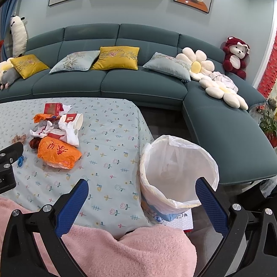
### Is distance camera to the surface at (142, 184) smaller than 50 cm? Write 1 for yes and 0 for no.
1

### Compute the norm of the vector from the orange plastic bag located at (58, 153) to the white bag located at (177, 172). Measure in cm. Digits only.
45.4

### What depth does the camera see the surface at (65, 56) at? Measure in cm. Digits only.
117.6

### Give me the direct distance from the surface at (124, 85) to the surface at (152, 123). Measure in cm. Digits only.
45.9

